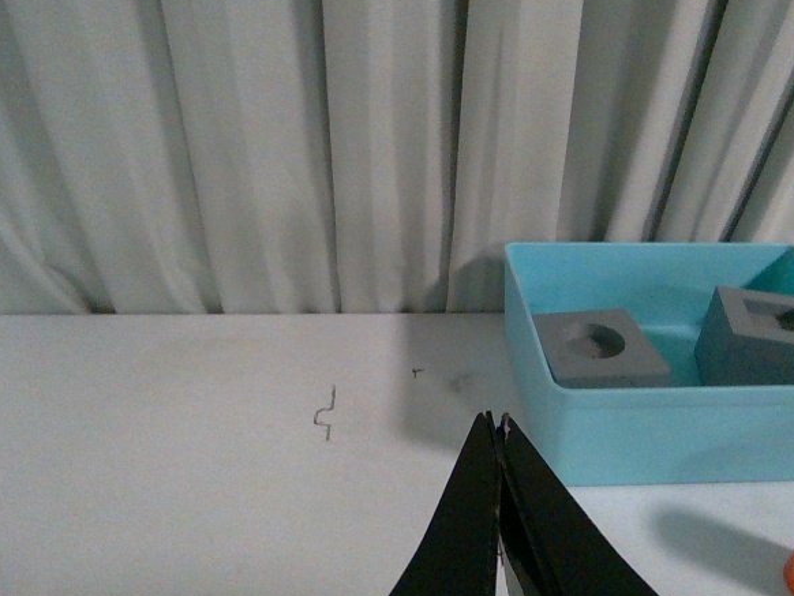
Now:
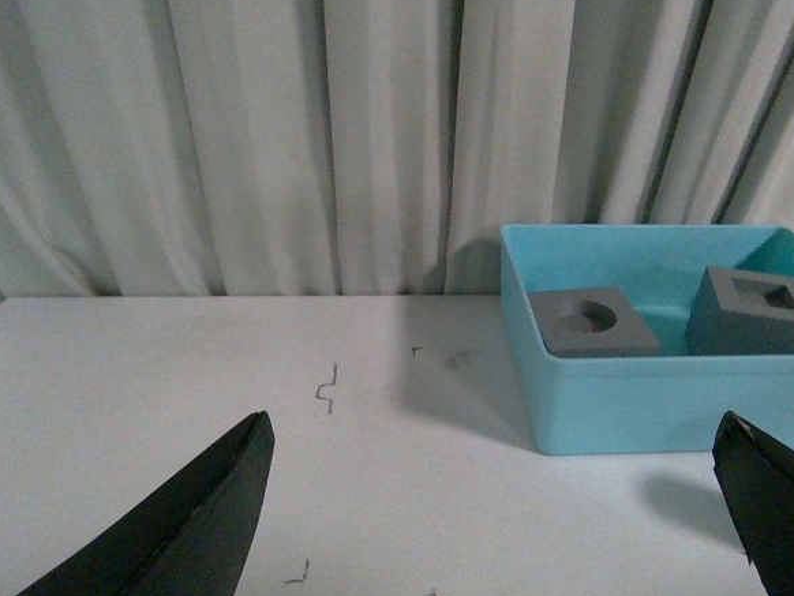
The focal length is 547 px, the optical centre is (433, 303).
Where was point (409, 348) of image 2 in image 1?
[410, 370]
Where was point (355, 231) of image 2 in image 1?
[355, 248]
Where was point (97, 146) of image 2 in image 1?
[90, 162]
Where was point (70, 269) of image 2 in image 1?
[63, 286]
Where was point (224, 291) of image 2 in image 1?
[221, 309]
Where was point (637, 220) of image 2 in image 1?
[645, 236]
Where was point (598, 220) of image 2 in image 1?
[604, 237]
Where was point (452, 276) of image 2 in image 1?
[454, 294]
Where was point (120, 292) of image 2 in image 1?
[114, 310]
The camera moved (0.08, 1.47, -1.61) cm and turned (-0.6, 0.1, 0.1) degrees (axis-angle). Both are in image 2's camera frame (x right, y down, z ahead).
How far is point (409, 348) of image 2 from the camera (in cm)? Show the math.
Same point in image 1: (410, 370)
Lens distortion: small
Without the rotation = (410, 370) rotated by (0.6, -0.1, -0.1) degrees = (409, 364)
Disparity in y = 364 − 348 = 16 px
Pixels from centre = 364 − 303 = 61 px
Depth = (focal length × move down − pixels from centre × move ahead) / disparity = (547 × 1.47 − 61 × (-1.61)) / 16 = (804.09 − (-98.21)) / 16 = 902.3 / 16 = 56.4 cm
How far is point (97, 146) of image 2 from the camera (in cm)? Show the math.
Same point in image 1: (90, 162)
Lens distortion: small
Without the rotation = (90, 162) rotated by (0.6, -0.1, -0.1) degrees = (87, 156)
Disparity in x = 87 − 97 = -10 px
Pixels from centre = 87 − 433 = -346 px
Depth = (focal length × move right − pixels from centre × move ahead) / disparity = (547 × 0.08 − (-346) × (-1.61)) / (-10) = (43.76 − 557.06) / (-10) = -513.3 / (-10) = 51.3 cm
